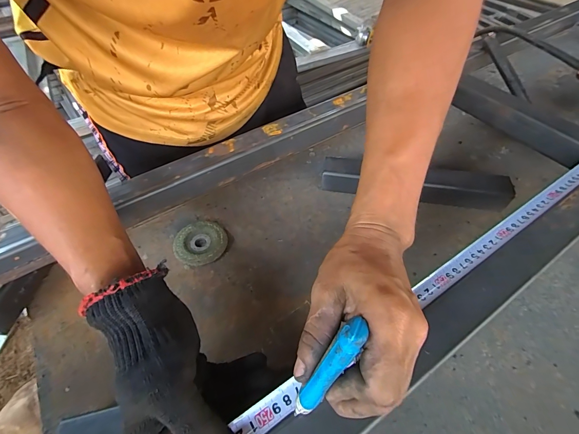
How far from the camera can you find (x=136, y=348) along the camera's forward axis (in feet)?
0.708

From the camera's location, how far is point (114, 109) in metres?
0.375

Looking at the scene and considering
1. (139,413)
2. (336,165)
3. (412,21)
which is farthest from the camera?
(336,165)

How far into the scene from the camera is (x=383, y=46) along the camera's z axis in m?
0.259

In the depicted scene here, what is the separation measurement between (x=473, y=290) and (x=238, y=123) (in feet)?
1.246

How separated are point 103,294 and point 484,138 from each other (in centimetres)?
63.2

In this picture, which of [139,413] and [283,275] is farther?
[283,275]

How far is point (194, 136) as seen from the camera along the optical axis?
434 millimetres

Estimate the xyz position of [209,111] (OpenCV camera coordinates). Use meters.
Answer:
(-0.108, -0.142, 0.407)

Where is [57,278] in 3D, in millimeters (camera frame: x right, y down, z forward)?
(-295, 78, 385)

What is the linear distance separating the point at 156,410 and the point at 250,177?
0.354 metres

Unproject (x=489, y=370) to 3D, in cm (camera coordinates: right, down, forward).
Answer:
(21.2, 16.2, 32.2)

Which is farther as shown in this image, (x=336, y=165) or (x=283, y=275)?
(x=336, y=165)

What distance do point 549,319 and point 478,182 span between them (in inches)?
7.58

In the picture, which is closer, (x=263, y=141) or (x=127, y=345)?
(x=127, y=345)

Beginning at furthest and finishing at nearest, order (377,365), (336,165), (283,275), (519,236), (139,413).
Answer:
(336,165) > (283,275) > (519,236) > (139,413) > (377,365)

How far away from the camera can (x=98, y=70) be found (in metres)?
0.305

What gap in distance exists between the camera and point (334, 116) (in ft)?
1.483

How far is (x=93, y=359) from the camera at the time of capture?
32.6 cm

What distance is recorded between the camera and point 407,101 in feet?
0.795

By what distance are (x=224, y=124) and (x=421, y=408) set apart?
0.428 m

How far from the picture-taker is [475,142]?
0.557 metres

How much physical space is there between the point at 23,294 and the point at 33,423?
70.6 cm
